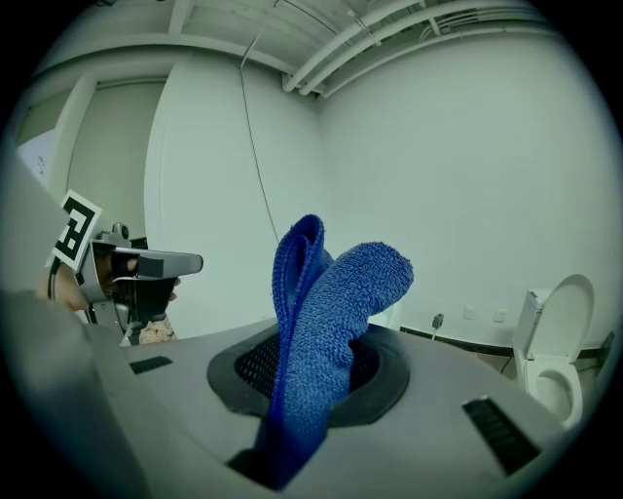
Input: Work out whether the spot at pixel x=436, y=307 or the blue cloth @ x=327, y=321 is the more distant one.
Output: the spot at pixel x=436, y=307
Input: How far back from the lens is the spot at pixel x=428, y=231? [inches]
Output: 38 inches
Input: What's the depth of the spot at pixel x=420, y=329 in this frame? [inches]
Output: 43 inches
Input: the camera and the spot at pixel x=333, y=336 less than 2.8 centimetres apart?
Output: no
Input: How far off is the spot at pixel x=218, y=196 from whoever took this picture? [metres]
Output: 0.88 metres
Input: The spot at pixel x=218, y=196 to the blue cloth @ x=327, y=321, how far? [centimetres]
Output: 111 centimetres
